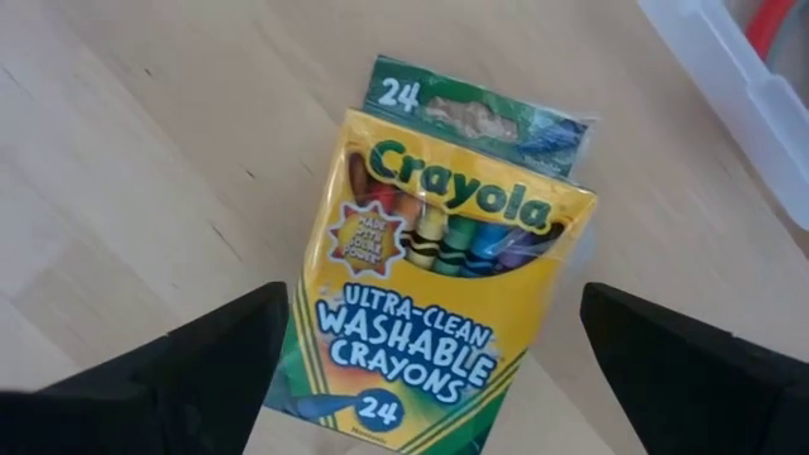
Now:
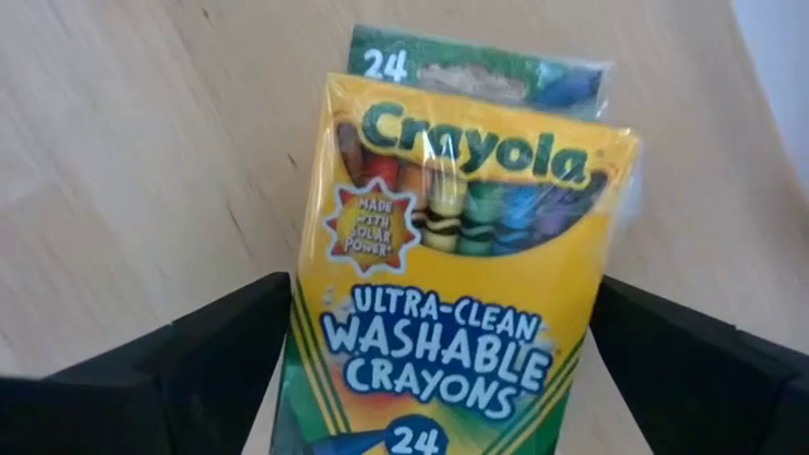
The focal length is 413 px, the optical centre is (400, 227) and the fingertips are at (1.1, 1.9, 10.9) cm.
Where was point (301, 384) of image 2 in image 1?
[294, 355]
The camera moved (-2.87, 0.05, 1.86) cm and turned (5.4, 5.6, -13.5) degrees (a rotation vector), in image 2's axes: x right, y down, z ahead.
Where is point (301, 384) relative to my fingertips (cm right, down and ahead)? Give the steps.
In image 1: (294, 355)
Lens distortion: small
Without the rotation = (294, 355) rotated by (-5.4, -5.6, 13.5) degrees = (212, 368)
Disparity in x = 212 - 301 = -89 px
Pixels from centre = 212 - 400 = -188 px
Depth = (focal length · move right - pixels from centre · move ahead) / disparity = (413 · (-2.87) - (-188) · 1.86) / (-89) = (-1185.31 - (-349.68)) / (-89) = -835.63 / (-89) = 9.4 cm
Right of the camera = (x - centre x) · depth / focal length = (301 - 400) · 9.4 / 413 = -2.3 cm
Down from the camera = (y - centre y) · depth / focal length = (384 - 227) · 9.4 / 413 = 3.6 cm
From the fingertips = (right, down, depth) - fingertips = (-2.3, 3.6, 9.4) - (1.1, 1.9, 10.9) = (-3.4, 1.7, -1.5) cm
Between the fingers? maybe
